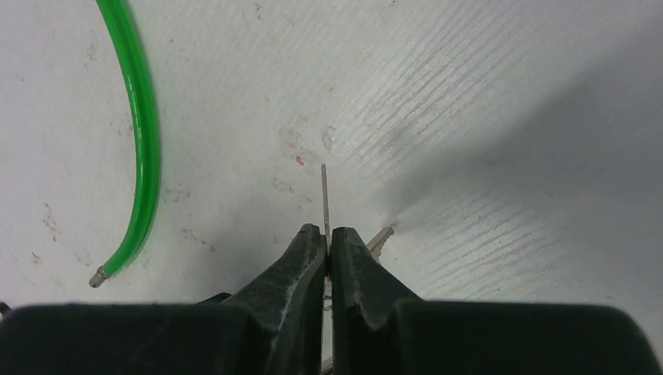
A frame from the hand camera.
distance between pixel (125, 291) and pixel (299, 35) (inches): 10.5
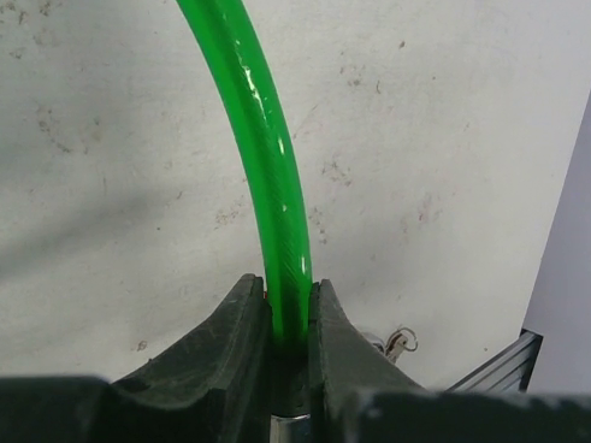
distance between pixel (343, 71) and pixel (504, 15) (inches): 6.4
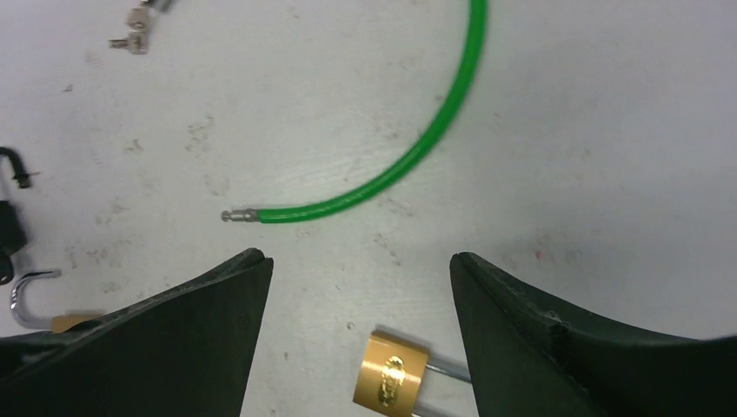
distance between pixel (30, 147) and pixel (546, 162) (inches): 18.5
